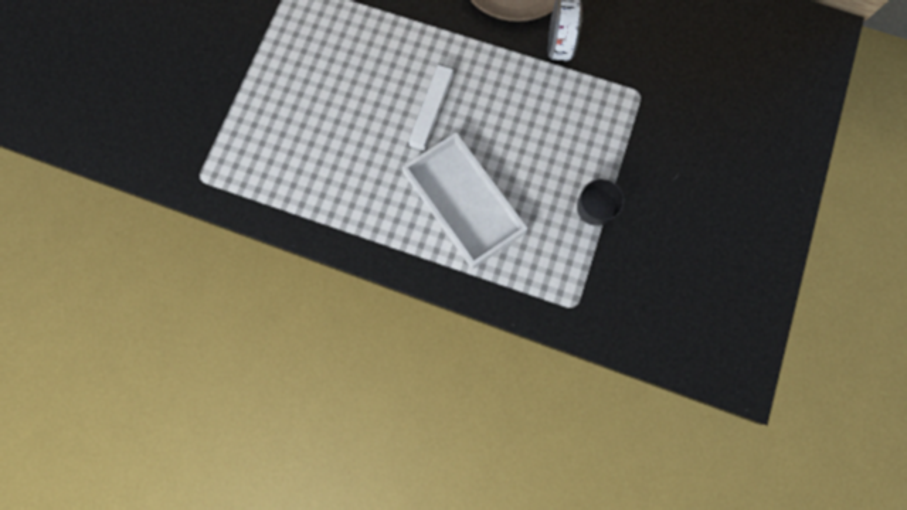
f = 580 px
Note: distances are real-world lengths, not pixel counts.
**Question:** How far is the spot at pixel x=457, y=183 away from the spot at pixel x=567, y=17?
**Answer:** Around 10.8 inches.

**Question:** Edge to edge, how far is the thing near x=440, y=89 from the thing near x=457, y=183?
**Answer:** Around 0.5 inches.

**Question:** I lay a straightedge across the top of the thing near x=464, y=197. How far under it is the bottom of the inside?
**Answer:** Around 0.9 inches.

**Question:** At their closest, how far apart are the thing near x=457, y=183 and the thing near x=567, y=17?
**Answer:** Around 7.2 inches.

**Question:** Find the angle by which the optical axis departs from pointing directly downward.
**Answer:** Around 13°.

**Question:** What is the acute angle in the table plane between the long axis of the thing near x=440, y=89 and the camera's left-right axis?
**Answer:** Around 71°.

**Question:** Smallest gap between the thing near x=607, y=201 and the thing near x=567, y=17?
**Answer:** Around 7.4 inches.

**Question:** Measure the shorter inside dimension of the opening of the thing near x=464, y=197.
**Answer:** Around 3.2 inches.

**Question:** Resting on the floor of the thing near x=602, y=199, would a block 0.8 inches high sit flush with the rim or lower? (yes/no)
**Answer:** Yes.

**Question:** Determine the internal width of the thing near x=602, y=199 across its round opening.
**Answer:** Around 2.3 inches.

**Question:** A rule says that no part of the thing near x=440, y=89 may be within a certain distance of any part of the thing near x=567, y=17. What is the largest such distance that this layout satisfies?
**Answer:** Around 5.7 inches.

